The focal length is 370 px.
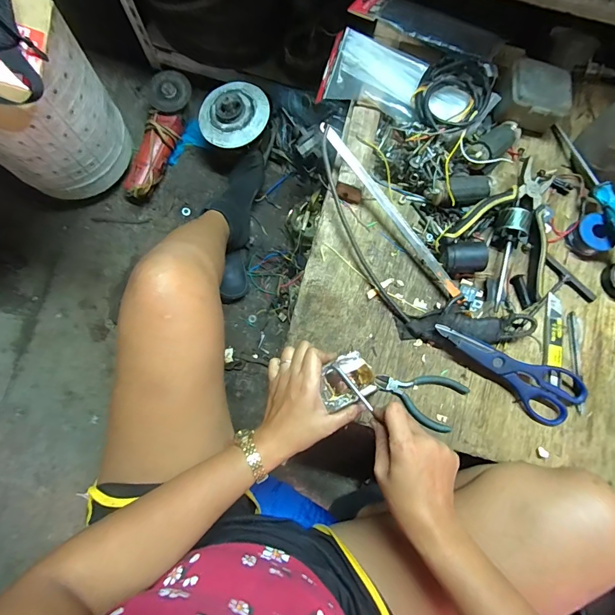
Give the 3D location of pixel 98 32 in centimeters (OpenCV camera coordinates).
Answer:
(-50.0, -65.8, 88.9)

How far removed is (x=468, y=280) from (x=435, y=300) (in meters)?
0.055

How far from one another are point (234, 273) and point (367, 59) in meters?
0.476

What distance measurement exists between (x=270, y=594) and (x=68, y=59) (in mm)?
789

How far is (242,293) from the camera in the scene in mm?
808

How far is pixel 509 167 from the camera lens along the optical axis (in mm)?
561

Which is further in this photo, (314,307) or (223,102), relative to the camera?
(223,102)

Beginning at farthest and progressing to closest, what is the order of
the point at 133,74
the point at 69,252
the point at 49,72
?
the point at 133,74 > the point at 69,252 > the point at 49,72

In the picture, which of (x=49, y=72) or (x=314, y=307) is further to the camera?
(x=49, y=72)

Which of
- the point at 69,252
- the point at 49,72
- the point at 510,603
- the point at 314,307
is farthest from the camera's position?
the point at 69,252

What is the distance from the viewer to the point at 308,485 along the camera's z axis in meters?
0.761

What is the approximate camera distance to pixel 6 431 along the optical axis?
0.760m

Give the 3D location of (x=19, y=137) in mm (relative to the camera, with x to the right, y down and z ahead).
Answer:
(-463, -274, 599)

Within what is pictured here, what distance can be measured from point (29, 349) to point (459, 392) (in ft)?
2.776

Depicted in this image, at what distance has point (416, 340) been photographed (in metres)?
0.504

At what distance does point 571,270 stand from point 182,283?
531mm

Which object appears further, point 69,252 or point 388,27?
point 69,252

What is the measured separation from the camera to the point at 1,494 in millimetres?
744

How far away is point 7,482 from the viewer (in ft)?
2.476

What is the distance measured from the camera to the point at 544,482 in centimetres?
40.5

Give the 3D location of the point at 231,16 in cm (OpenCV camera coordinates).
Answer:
(-15.8, -60.3, 77.0)

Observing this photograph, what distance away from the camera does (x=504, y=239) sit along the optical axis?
510 millimetres

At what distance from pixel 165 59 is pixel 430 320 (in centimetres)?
89.8
